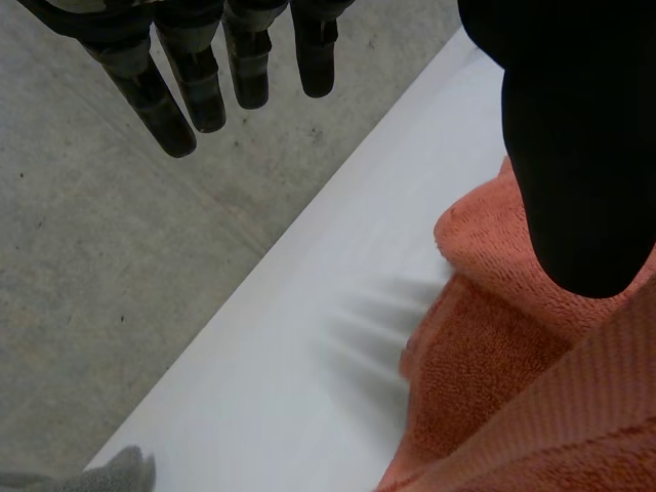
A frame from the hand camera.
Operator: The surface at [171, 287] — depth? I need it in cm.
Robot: 59.1
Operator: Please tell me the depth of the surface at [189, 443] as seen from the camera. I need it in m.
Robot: 0.372
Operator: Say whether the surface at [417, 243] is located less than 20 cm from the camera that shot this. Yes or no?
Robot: no
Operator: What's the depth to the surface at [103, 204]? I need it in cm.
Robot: 53.9
